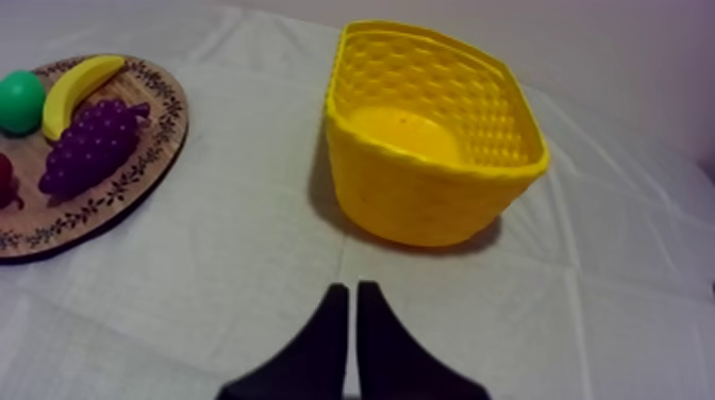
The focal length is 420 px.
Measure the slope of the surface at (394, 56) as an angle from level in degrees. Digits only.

85

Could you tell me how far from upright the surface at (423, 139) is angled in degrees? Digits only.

86

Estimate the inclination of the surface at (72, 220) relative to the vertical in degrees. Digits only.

86

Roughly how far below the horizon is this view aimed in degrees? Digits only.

46

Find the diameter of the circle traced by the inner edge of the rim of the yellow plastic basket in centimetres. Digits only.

21.5

